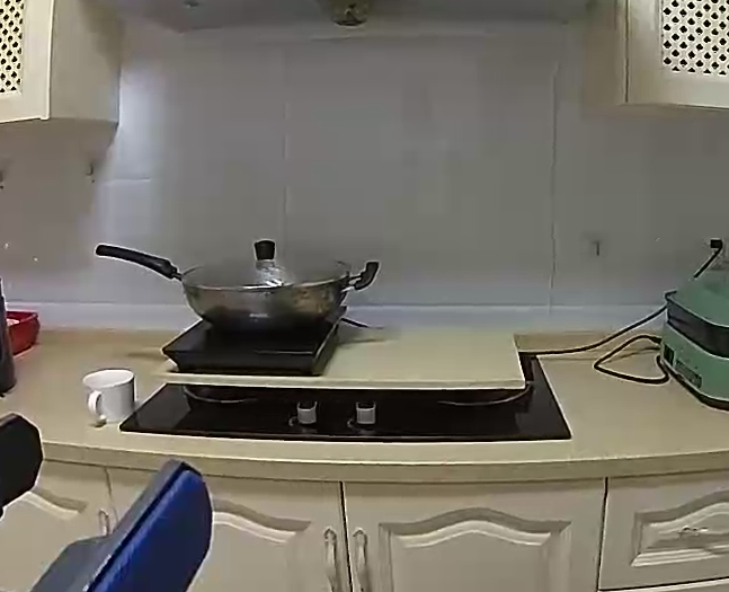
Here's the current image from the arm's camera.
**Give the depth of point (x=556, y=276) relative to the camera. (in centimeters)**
147.3 centimeters

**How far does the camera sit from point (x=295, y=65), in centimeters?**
146.1 centimeters

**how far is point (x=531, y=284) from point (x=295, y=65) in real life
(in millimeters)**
706 millimeters

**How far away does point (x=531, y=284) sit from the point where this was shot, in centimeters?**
148.5 centimeters

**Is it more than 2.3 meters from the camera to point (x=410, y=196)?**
No

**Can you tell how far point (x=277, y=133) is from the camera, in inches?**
58.8 inches

